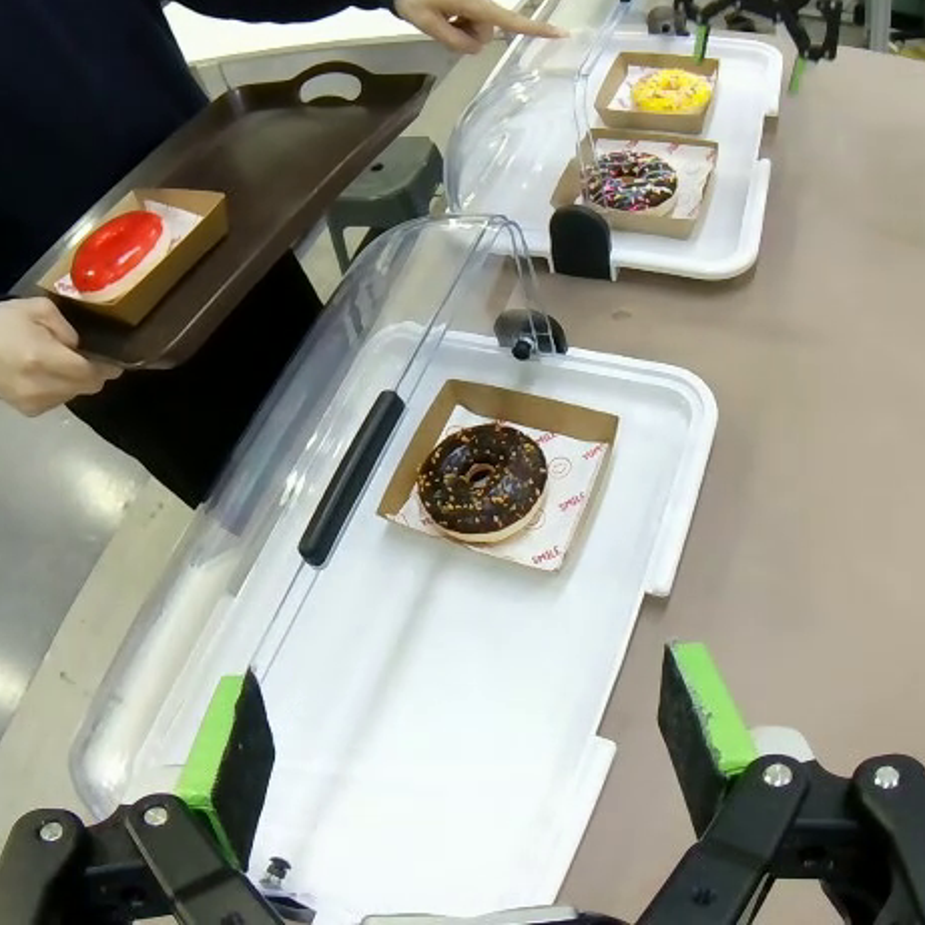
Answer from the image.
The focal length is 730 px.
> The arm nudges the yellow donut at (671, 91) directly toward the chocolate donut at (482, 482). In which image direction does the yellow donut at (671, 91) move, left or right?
left
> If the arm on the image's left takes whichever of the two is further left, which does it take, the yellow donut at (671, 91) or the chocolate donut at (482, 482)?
the chocolate donut
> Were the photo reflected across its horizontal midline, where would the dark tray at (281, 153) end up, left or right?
left
